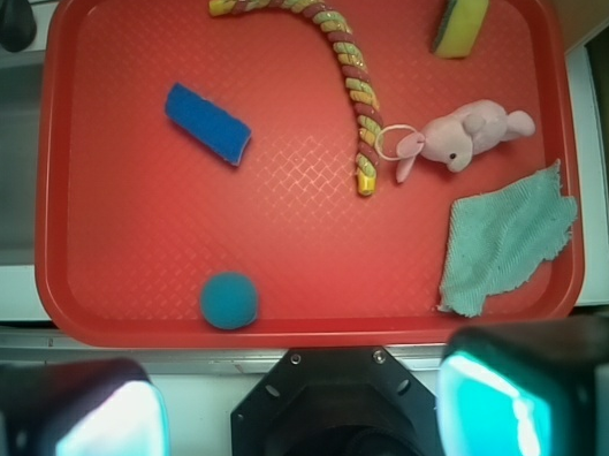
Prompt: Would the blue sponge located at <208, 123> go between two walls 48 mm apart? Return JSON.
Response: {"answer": true}

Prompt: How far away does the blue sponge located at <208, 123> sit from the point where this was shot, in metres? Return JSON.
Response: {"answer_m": 0.271}

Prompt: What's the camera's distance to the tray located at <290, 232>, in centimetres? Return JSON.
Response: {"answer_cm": 28.3}

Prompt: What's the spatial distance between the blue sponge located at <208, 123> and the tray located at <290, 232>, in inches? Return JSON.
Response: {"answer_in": 3.8}

